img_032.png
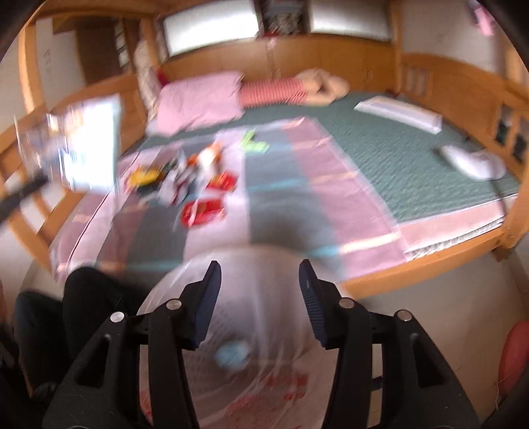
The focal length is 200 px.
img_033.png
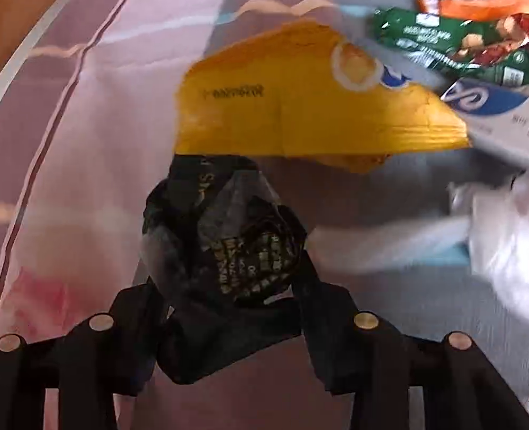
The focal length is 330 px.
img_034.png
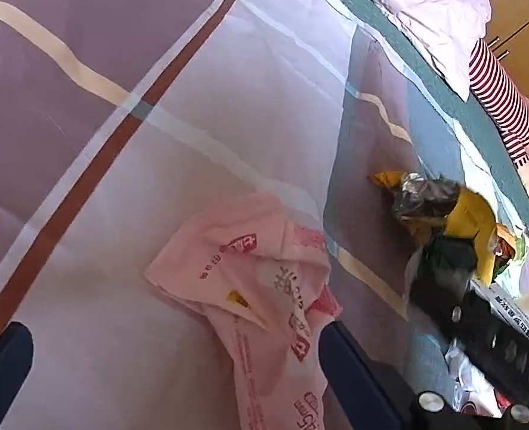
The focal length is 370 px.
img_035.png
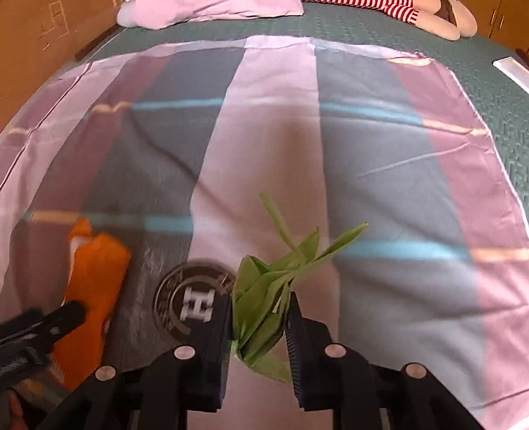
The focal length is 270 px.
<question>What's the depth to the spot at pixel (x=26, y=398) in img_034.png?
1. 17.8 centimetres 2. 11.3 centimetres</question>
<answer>2.</answer>
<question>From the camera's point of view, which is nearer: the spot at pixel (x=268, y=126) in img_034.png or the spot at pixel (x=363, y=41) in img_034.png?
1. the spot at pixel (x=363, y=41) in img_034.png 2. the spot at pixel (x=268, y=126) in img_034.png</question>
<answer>2.</answer>
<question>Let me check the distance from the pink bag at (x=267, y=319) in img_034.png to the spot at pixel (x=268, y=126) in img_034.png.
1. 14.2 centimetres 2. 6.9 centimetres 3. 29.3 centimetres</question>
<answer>1.</answer>
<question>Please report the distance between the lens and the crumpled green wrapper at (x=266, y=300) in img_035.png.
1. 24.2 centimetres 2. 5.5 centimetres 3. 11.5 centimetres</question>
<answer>3.</answer>
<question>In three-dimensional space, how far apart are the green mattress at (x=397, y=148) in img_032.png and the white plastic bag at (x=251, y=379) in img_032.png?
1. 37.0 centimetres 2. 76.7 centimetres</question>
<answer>2.</answer>
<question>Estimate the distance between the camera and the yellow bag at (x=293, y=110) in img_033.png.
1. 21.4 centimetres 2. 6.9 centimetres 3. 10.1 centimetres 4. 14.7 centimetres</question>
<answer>3.</answer>
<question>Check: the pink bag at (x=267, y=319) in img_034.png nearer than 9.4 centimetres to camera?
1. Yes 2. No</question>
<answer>2.</answer>
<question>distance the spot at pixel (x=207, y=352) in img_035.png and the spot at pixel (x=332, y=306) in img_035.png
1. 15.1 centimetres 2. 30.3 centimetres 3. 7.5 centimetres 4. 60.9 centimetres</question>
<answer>1.</answer>
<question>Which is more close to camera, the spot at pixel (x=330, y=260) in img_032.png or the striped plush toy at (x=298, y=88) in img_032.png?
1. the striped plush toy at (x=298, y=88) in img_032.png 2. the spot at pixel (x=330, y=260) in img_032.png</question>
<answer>2.</answer>
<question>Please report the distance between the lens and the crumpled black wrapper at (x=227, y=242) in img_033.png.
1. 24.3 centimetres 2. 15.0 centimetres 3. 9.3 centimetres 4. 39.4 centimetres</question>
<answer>3.</answer>
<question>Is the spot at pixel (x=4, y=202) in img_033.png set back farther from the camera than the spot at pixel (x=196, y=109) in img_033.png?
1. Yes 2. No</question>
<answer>1.</answer>
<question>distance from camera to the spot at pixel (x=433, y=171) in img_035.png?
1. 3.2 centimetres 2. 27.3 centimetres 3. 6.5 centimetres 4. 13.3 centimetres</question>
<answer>2.</answer>
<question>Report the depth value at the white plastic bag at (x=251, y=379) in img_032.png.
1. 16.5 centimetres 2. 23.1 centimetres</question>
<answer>2.</answer>
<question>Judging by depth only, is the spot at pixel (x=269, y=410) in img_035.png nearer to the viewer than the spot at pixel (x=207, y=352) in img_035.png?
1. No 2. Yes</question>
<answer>1.</answer>
